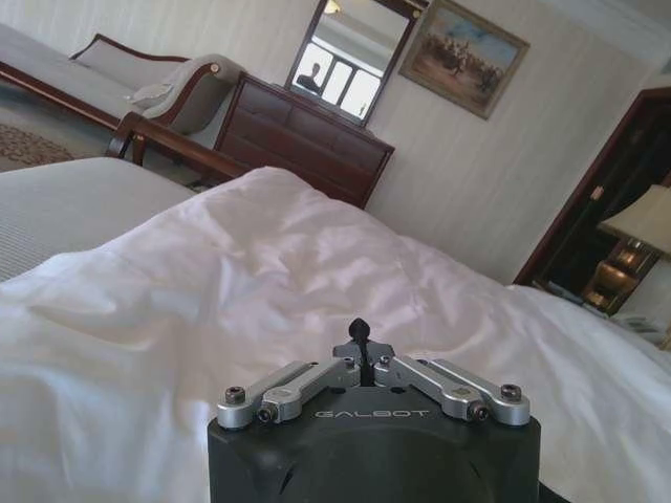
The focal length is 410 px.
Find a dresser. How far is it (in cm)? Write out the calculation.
Pixel: (274, 126)
Endpoints: (227, 111), (378, 177)
Size in the image = √((378 - 227)² + (177 - 111)²) = 165 px
Physical size ≈ 112.3 cm
Depth = focal length × physical size / size in the image = 410 × 112.3 / 165 = 279.0 cm
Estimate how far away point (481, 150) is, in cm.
333.3
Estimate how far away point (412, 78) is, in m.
3.147
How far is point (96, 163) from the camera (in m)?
1.236
